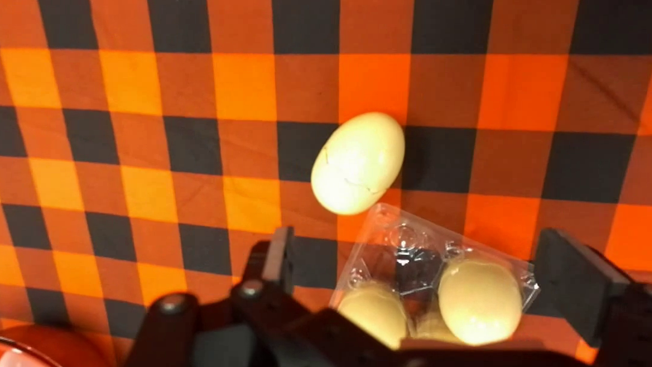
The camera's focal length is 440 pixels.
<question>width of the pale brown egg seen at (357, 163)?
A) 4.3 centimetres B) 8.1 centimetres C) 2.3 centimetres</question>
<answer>A) 4.3 centimetres</answer>
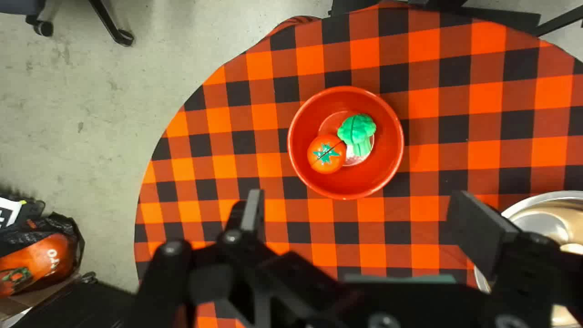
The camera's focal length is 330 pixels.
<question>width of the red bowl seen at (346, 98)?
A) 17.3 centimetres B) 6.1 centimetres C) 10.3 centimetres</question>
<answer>A) 17.3 centimetres</answer>
